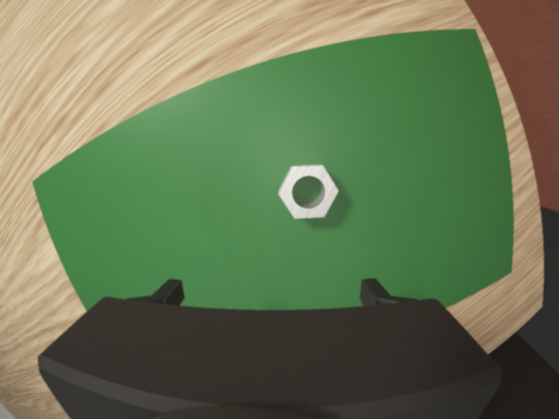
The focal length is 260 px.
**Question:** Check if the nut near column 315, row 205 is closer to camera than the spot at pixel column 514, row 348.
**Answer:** yes

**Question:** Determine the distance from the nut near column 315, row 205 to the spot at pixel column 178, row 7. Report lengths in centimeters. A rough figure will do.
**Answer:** 22 centimeters

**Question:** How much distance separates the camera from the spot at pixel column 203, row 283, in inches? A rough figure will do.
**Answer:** 9 inches

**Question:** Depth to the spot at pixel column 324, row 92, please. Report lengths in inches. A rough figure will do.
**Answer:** 8 inches

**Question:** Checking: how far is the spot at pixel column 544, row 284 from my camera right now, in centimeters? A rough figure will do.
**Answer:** 114 centimeters

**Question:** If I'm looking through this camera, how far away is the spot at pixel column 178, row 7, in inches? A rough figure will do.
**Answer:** 7 inches

